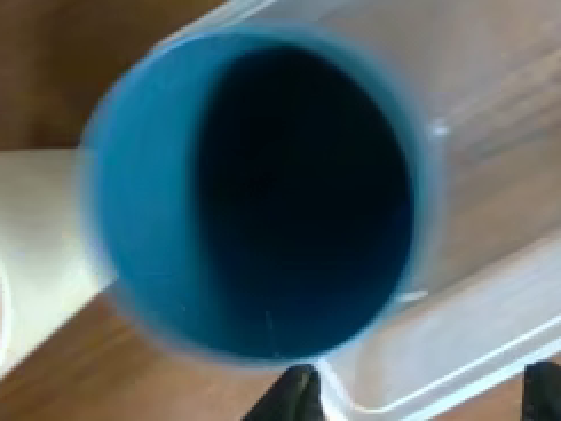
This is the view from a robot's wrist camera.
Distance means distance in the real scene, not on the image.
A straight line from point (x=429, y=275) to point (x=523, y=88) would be 112 mm long.
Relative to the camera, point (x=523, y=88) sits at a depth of 372 mm.
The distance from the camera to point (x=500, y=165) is 381 mm.
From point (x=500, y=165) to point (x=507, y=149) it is 9 mm.
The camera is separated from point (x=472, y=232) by 390 mm.
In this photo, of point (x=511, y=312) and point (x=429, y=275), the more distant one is point (x=429, y=275).
